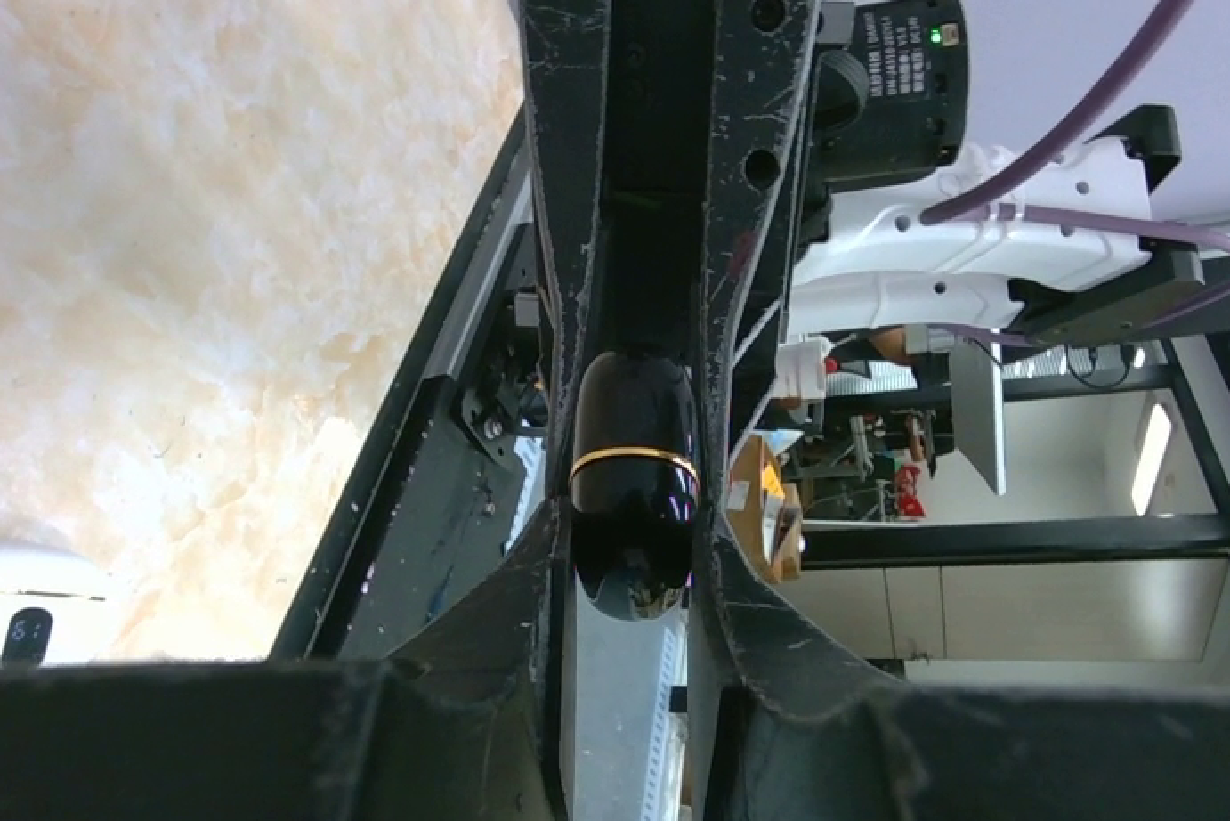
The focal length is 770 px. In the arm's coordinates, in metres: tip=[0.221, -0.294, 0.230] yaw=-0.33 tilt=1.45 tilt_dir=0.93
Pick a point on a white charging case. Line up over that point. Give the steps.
White charging case: at (4, 601)
Where the gripper would land: (1, 584)
Offset right in the image ≈ 0.003 m
Offset up in the image ≈ -0.004 m
Image right, in the arm's axes = (cos(yaw), sin(yaw)) = (cos(-0.33), sin(-0.33)) = (0.946, -0.324)
Image up, in the arm's axes = (-sin(yaw), cos(yaw)) = (0.324, 0.946)
Move = offset right × image right + offset up × image up = 0.003 × (0.946, -0.324) + (-0.004) × (0.324, 0.946) = (0.002, -0.005) m
Target = tip + move = (0.221, -0.294) + (0.002, -0.005) = (0.223, -0.299) m
Length of the move = √(0.002² + (-0.005)²) = 0.005 m
Lined up to begin with (within 0.02 m)? 0.005 < 0.02, so yes
